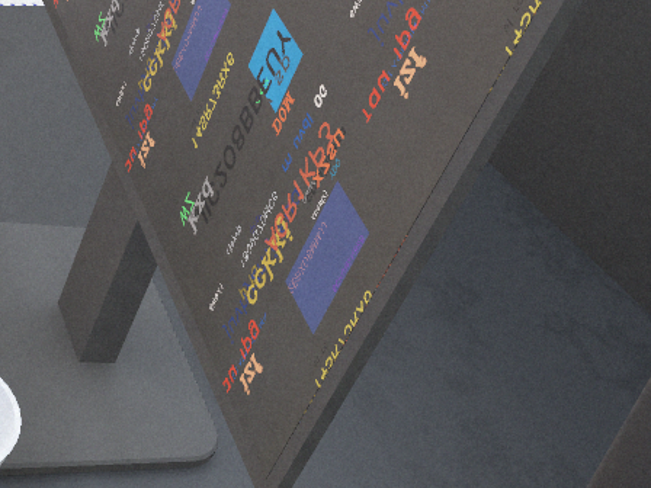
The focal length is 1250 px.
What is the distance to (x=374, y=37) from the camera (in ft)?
1.709

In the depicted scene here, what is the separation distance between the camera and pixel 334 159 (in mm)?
540

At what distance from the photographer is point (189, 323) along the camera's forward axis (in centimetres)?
64.7

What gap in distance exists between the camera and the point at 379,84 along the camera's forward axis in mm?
515

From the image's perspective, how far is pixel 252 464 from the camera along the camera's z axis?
58.6cm

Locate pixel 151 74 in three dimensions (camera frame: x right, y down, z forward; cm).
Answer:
(-9.7, -9.4, 70.1)

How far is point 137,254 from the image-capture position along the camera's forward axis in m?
0.750

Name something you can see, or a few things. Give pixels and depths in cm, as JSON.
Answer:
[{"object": "monitor", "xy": [257, 140], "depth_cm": 59.7}]

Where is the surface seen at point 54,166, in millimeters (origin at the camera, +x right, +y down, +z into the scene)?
(-208, -60, 966)

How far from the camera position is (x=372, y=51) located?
1.710 ft

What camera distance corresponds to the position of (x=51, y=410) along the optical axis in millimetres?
753
